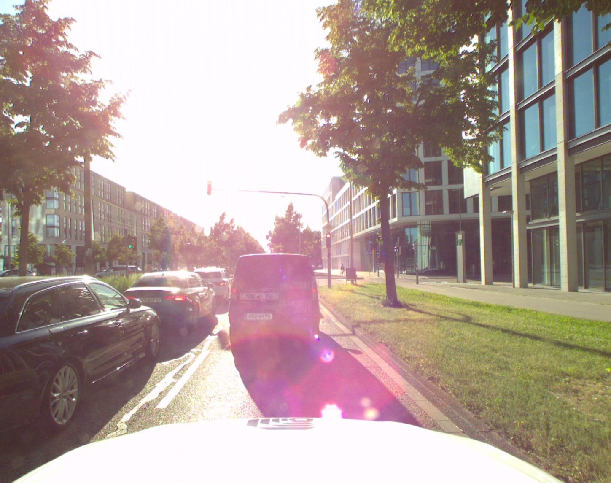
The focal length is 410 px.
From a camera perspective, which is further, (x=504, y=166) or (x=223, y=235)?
(x=223, y=235)

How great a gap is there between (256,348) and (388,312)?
5.24 m

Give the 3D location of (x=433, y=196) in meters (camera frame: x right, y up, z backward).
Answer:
(15.04, 5.15, -50.26)

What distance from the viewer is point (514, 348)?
6.87 metres

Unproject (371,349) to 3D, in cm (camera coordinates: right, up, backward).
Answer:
(118, -195, -744)

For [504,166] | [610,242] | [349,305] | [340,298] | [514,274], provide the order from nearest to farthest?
[349,305] < [340,298] < [610,242] < [514,274] < [504,166]

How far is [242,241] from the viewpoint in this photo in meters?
79.3

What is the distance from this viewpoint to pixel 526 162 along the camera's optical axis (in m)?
25.2

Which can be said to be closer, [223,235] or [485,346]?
[485,346]

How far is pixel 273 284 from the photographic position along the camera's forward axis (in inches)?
296

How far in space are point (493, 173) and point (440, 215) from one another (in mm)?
21133

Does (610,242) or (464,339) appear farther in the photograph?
(610,242)

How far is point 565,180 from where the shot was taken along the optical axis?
21794 mm

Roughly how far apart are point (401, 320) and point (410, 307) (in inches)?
132

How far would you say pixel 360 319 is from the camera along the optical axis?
10.2 metres

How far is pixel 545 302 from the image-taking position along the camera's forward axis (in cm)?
1645

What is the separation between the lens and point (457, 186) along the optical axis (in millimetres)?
49514

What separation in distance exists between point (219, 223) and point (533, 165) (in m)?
51.9

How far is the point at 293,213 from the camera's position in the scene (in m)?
69.6

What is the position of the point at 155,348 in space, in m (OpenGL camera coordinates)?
(-2.49, -1.75, -6.51)

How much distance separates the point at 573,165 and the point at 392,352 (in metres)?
19.9

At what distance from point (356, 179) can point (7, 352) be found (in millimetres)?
12603

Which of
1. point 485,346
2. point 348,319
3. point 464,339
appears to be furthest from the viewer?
point 348,319
